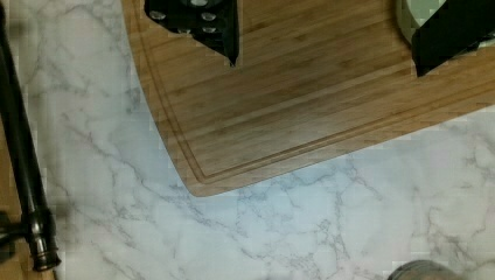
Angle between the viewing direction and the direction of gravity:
5°
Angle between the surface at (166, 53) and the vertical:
89°
